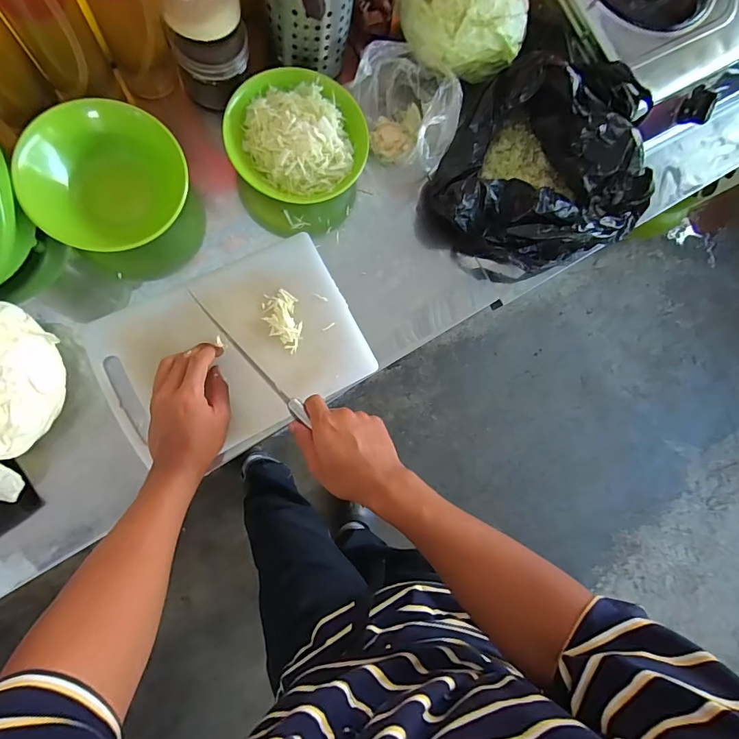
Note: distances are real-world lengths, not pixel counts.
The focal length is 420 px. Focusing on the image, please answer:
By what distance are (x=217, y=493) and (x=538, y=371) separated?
110.5cm

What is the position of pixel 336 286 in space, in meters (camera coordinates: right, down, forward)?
(-0.043, -0.110, 0.555)

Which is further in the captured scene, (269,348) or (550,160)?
(550,160)

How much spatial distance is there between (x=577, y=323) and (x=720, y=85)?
3.045 feet

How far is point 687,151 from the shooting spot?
0.674 m

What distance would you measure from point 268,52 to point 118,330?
1.336 ft

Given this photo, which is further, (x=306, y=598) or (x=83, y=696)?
(x=306, y=598)

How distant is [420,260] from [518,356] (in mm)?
954

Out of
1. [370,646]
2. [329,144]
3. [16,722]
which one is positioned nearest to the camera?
[16,722]

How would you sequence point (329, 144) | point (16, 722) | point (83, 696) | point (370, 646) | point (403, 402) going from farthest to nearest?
point (403, 402)
point (329, 144)
point (370, 646)
point (83, 696)
point (16, 722)

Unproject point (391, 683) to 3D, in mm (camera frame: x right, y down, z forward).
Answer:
(19, 269, 358)

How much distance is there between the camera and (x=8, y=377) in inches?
16.02

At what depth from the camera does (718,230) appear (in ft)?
5.020

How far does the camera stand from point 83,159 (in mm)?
472

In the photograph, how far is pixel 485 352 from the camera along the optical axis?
141.3cm

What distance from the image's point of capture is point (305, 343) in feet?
1.770

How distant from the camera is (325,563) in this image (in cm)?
67.9

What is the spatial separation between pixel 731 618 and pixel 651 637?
1.723 m

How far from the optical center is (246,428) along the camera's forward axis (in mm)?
516

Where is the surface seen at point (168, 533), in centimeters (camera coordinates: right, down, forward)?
(-19.2, 15.7, 40.1)

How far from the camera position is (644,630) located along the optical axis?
0.319 meters

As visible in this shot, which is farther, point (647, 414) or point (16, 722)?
point (647, 414)

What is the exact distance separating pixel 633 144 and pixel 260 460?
104.6cm
